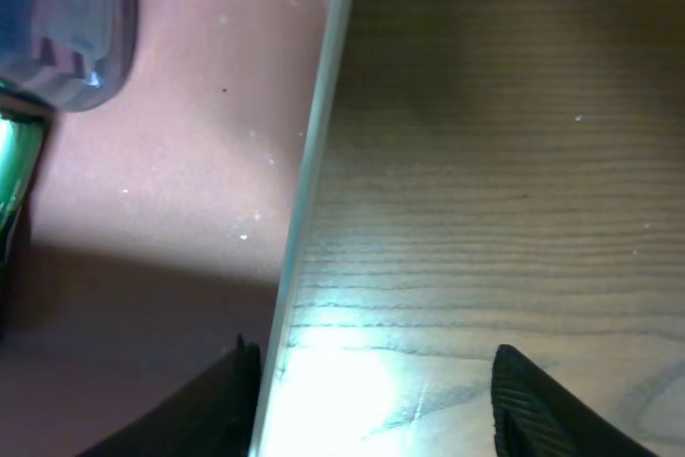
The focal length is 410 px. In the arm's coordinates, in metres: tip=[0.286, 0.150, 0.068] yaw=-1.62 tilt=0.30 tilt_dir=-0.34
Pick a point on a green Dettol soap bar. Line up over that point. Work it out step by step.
Green Dettol soap bar: pixel (8, 133)
Going straight down, the gripper lands at: (359, 282)
Error right in the picture ≈ -0.122 m
Error up in the picture ≈ 0.059 m
Picture right, in the arm's axes = (cos(yaw), sin(yaw)) = (cos(-1.62), sin(-1.62)) = (-0.049, -0.999)
Picture up, in the arm's axes = (-sin(yaw), cos(yaw)) = (0.999, -0.049)
Move = error right * picture right + error up * picture up = -0.122 * (-0.049, -0.999) + 0.059 * (0.999, -0.049) = (0.065, 0.119) m
Target = tip + move = (0.286, 0.150) + (0.065, 0.119) = (0.351, 0.269) m
Length of the move = sqrt(0.065^2 + 0.119^2) = 0.136 m
Already lined up (within 0.02 m)? 0.136 >= 0.02, so no
